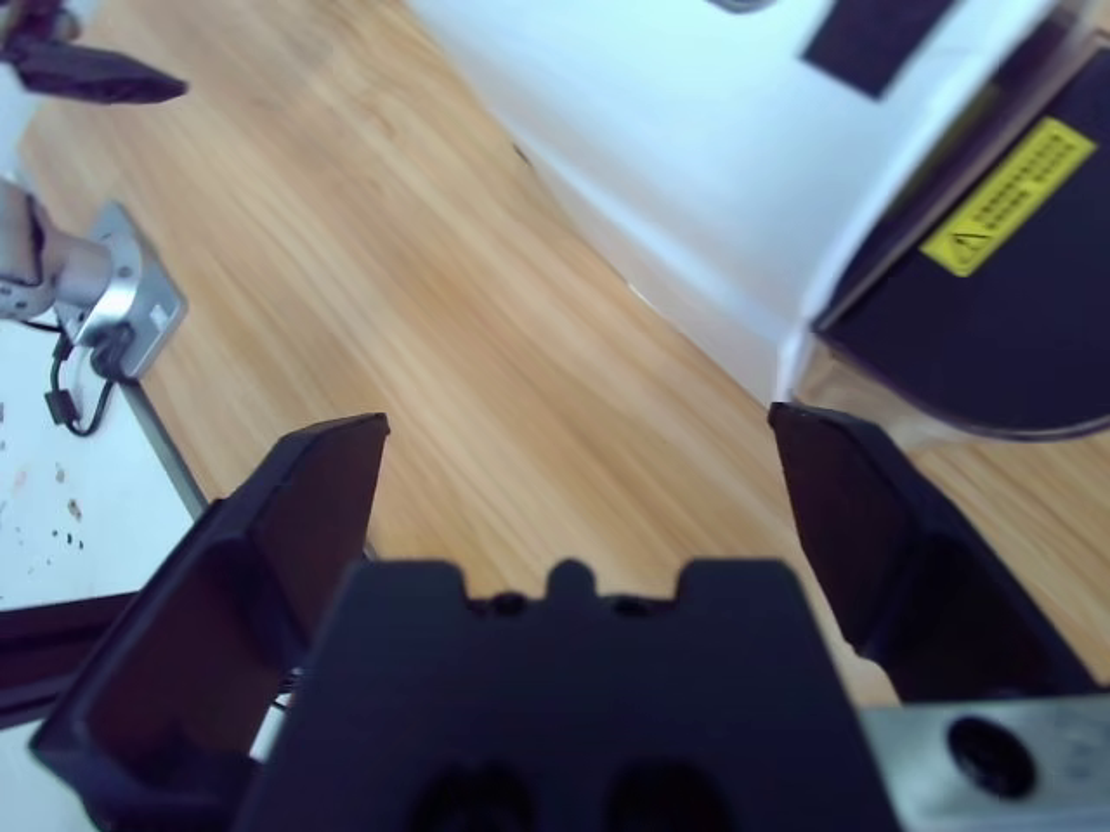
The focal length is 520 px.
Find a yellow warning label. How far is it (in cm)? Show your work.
Location: (1008, 203)
Edge pixels: (943, 265), (1073, 130)
Size in pixels = √((1073 − 943)² + (265 − 130)²) = 187 px
Actual size ≈ 4.6 cm
Depth = focal length × actual size ÷ size in pixels = 520 × 4.6 ÷ 187 = 12.8 cm
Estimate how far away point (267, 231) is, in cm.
45.6
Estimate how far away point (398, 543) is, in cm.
38.1
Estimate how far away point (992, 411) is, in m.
0.126
